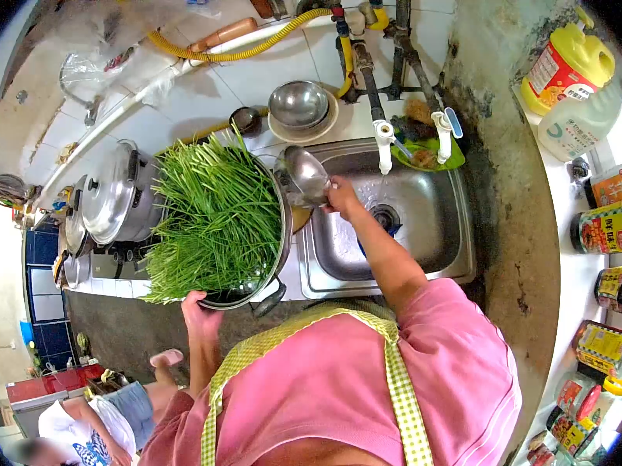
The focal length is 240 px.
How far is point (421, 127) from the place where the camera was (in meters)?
0.57

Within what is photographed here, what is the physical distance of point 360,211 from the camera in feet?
1.53

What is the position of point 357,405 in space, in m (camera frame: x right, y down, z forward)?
(0.039, 0.139, 0.153)

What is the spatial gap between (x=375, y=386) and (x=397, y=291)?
227 mm

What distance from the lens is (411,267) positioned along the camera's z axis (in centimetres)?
38.1

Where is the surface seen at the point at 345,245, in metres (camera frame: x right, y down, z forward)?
(0.110, 0.039, 0.761)

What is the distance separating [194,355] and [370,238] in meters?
0.41

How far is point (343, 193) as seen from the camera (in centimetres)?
49.1

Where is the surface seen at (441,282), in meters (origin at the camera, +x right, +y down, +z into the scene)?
(0.182, 0.067, 0.292)

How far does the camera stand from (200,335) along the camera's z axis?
384mm

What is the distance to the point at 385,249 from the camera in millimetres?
409

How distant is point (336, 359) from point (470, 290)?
20.63 inches

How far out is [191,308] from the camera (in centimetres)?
39.5

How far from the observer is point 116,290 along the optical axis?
0.82 metres

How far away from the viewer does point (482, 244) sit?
50.3 centimetres

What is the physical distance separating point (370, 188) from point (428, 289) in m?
0.54
